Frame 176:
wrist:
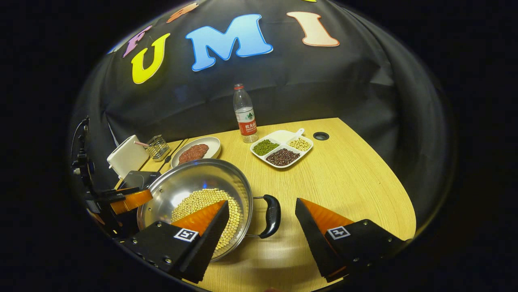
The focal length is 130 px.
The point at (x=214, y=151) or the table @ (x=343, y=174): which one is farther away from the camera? point at (x=214, y=151)
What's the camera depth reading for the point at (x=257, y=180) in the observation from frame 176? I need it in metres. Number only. 0.303
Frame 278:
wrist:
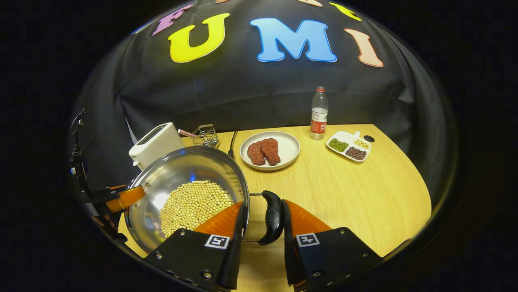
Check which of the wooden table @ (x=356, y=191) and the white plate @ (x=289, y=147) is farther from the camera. white plate
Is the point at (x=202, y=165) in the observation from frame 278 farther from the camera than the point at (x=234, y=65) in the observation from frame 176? no
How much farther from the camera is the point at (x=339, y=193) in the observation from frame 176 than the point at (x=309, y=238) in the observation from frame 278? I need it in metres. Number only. 0.157
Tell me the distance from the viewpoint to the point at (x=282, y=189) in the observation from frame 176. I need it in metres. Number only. 0.266
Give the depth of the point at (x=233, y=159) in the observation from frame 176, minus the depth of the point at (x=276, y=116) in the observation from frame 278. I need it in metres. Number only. -0.173
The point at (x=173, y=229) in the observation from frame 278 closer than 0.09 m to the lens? no
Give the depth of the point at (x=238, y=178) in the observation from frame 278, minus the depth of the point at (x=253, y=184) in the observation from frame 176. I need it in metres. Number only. -0.127
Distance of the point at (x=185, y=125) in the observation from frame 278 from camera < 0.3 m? no
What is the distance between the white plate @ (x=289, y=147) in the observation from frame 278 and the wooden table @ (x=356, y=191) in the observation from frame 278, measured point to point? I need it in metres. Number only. 0.275
